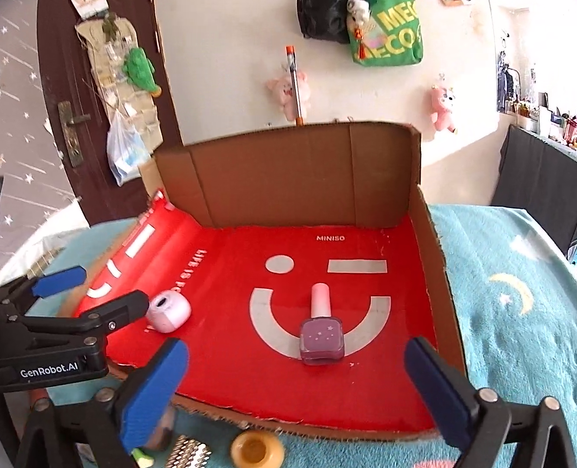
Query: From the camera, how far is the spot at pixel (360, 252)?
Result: About 30.3 cm.
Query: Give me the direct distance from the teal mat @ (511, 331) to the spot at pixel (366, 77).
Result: About 125.2 cm.
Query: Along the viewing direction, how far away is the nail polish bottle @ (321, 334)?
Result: About 19.4 cm.
